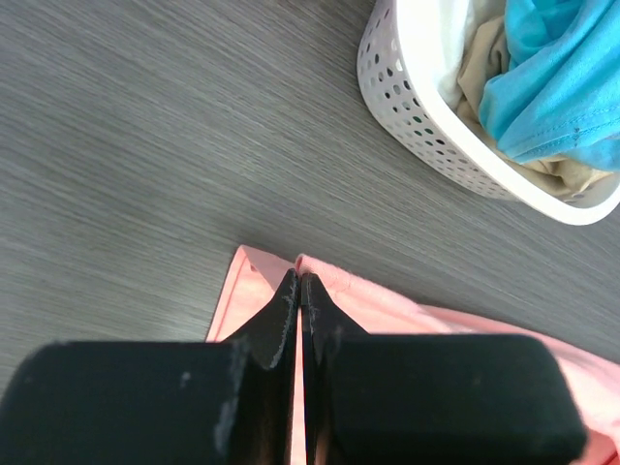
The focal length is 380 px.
What distance is pixel (524, 82) from the camera at? (in inches) Answer: 7.7
I'd like to know the distance between pixel (101, 219) and pixel (279, 90). (in inches) Answer: 5.5
i need the depth for pixel (416, 314)
(in inches) Answer: 11.8
Estimate the distance between the camera and pixel (330, 79). (in inches) Answer: 10.8
What's the depth to pixel (101, 219)? (in inches) Answer: 8.4
How far off is pixel (330, 79) from pixel (25, 59)? (in inches) Answer: 7.2
Distance between pixel (416, 314) and pixel (524, 82) please
(in inches) Answer: 7.0
